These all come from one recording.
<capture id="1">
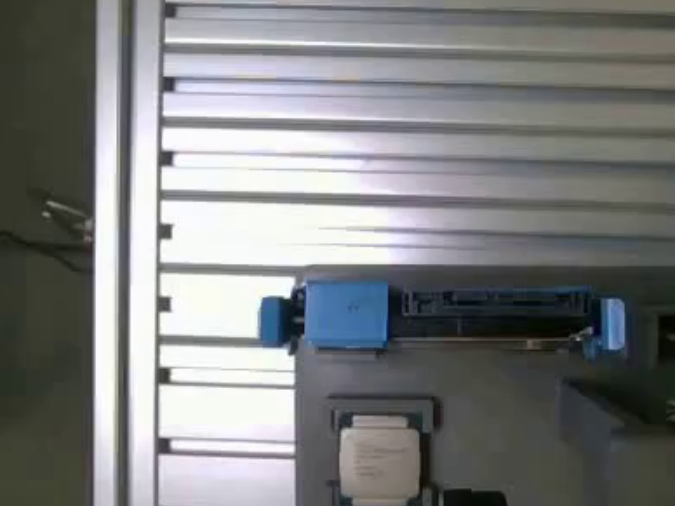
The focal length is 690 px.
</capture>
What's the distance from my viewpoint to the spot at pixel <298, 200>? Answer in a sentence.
The distance from the camera to the spot at pixel <298, 200> is 38.6 cm.
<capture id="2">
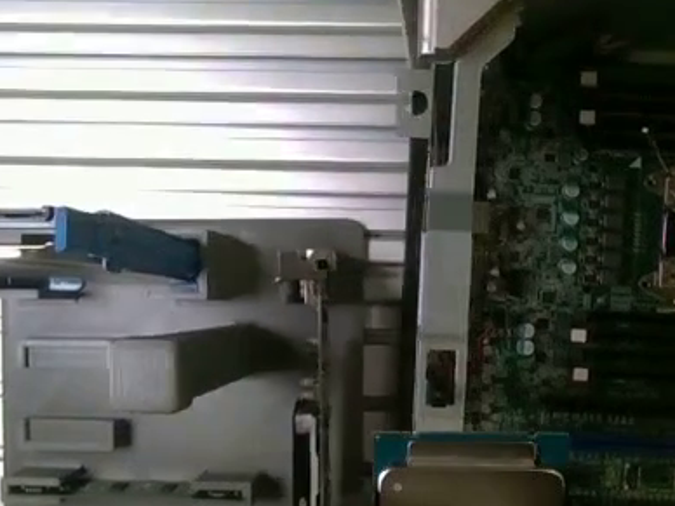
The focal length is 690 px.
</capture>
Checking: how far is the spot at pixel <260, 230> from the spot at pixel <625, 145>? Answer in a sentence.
The spot at pixel <625, 145> lies at a distance from the spot at pixel <260, 230> of about 21.2 cm.
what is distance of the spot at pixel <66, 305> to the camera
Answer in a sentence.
The estimated depth of the spot at pixel <66, 305> from the camera is 42.5 cm.
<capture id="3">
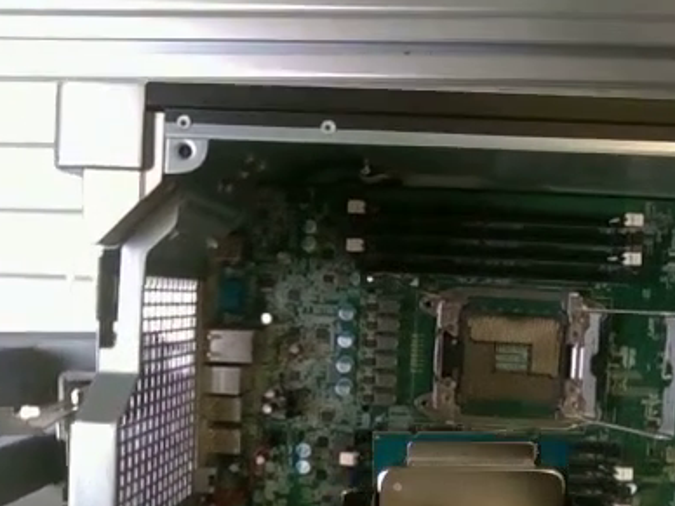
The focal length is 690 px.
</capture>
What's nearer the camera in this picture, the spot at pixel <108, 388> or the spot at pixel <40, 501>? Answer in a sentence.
The spot at pixel <108, 388> and the spot at pixel <40, 501> differ in depth, and the closer of them is the spot at pixel <108, 388>.
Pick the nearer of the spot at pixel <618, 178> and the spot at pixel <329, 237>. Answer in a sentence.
Of the spot at pixel <618, 178> and the spot at pixel <329, 237>, nearest the camera position is the spot at pixel <618, 178>.
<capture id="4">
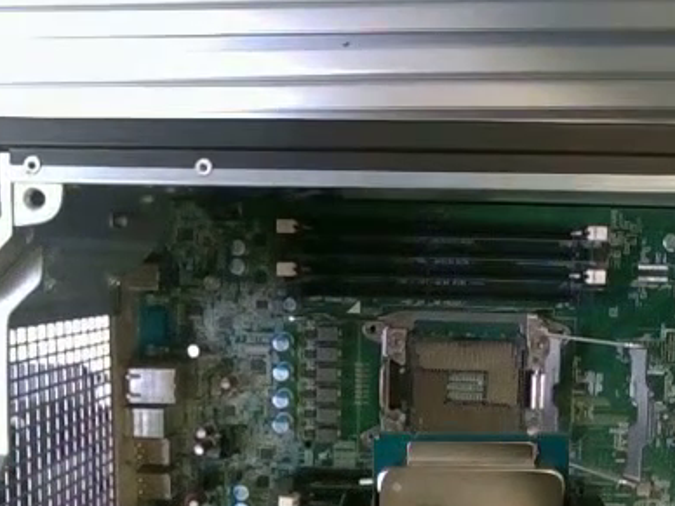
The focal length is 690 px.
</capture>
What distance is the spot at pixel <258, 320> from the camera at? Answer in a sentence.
Measured from the camera, the spot at pixel <258, 320> is 35.3 cm away.
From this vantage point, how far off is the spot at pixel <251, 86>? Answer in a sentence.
Measured from the camera, the spot at pixel <251, 86> is 38.0 cm away.
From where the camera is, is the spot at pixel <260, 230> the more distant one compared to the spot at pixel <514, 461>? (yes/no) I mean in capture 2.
Yes
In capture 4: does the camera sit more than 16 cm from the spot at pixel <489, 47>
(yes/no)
Yes
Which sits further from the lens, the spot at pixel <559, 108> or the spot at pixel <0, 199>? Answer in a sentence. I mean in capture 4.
Looking at the spot at pixel <0, 199> and the spot at pixel <559, 108>, the one further back is the spot at pixel <559, 108>.
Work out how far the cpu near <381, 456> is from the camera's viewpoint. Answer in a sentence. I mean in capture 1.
The cpu near <381, 456> sits 35.1 cm from the camera.
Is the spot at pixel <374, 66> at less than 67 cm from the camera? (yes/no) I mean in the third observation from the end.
Yes
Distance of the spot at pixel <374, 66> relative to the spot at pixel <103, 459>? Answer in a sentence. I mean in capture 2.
Going straight from the spot at pixel <103, 459> to the spot at pixel <374, 66> covers 28.4 cm.
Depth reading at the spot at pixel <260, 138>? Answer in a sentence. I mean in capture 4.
The spot at pixel <260, 138> lies at roughly 20.0 cm from the camera.
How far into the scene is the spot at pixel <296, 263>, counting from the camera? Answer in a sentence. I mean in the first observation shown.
Looking through the camera, the spot at pixel <296, 263> is about 38.5 cm away.
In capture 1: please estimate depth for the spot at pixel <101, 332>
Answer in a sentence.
Measured from the camera, the spot at pixel <101, 332> is 39.5 cm away.
